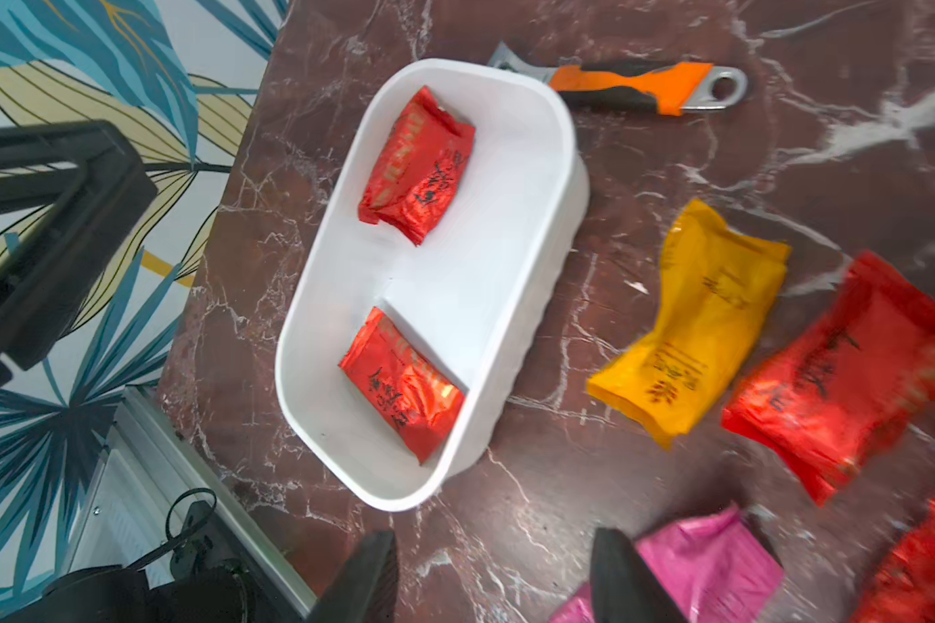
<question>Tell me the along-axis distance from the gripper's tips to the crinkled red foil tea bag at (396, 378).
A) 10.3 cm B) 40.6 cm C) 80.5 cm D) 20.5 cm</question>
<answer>D)</answer>
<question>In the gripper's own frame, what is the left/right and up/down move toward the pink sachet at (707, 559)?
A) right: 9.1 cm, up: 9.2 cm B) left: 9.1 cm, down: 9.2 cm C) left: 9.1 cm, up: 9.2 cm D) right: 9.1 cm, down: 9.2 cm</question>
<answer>D)</answer>
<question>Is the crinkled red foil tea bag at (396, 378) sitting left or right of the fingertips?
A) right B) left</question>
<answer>B)</answer>
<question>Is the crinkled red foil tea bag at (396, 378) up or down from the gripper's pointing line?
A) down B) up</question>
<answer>A)</answer>
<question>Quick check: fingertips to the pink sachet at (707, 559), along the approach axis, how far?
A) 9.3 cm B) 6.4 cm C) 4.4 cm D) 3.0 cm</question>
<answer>B)</answer>
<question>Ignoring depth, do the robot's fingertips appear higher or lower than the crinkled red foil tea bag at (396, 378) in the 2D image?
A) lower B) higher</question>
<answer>A)</answer>
